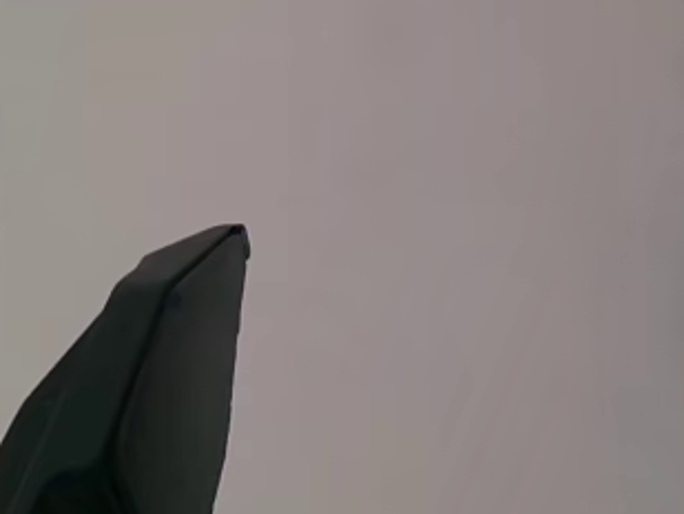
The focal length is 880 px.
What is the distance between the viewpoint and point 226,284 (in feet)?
0.392

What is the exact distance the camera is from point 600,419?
23.3 cm

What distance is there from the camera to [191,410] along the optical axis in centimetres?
10.2

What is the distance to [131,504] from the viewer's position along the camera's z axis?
0.084 meters

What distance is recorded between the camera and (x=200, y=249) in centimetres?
11.5

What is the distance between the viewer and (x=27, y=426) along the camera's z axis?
0.084 metres

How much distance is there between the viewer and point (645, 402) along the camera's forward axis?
0.751ft

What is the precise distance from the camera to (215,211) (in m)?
0.348

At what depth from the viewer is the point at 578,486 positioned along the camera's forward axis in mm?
229
